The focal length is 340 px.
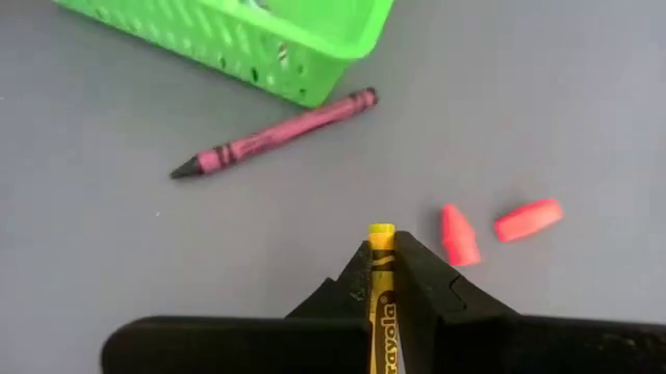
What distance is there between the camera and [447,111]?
0.159 metres

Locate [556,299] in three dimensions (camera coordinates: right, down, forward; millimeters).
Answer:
(93, 46, 141)

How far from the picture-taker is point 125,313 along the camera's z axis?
0.118 metres

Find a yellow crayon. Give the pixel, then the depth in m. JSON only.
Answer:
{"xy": [382, 296], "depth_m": 0.086}

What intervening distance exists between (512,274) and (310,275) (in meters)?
0.085

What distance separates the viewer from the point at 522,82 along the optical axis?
0.558ft

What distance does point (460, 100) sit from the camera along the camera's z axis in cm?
16.2

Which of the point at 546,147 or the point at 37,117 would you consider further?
the point at 546,147

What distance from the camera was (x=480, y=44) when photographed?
6.81 inches

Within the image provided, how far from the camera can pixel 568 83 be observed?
174 millimetres

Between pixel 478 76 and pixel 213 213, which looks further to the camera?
pixel 478 76

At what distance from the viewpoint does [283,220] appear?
135 mm

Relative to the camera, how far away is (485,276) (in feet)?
0.458

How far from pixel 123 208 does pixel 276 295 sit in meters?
0.067

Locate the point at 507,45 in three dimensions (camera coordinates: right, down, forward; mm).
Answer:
(90, -76, 175)

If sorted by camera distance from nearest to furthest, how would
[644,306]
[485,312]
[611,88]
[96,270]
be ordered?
1. [485,312]
2. [96,270]
3. [644,306]
4. [611,88]

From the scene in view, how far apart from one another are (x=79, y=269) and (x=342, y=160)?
107mm

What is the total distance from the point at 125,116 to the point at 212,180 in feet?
0.150
